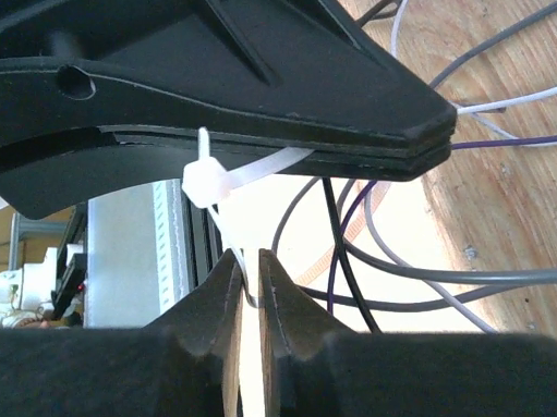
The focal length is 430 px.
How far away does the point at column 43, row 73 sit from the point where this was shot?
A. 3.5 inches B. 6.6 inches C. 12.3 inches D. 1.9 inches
A. 3.5 inches
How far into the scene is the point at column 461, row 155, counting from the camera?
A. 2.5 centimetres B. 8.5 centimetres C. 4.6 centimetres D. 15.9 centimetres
D. 15.9 centimetres
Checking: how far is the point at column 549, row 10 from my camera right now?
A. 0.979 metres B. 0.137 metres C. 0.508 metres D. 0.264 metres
B. 0.137 metres
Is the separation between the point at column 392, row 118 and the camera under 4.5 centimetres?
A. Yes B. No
B. No
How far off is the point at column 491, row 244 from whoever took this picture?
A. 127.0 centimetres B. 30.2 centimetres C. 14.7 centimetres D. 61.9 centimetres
C. 14.7 centimetres
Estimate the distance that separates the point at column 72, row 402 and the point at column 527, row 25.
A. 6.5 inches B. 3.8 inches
A. 6.5 inches
